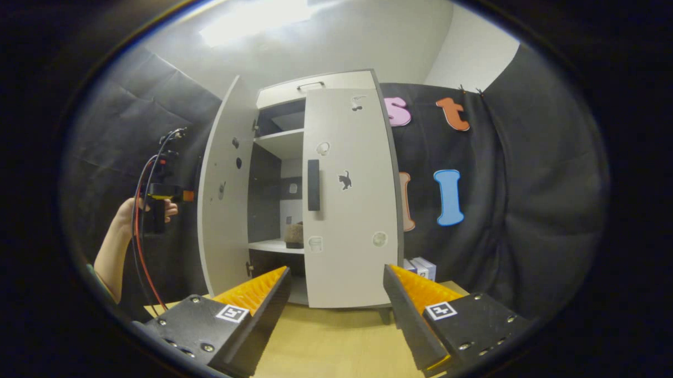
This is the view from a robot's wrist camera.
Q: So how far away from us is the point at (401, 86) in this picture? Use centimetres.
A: 88.6 cm
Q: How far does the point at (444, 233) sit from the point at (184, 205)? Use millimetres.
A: 1256 mm
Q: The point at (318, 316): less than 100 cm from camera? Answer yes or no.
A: yes
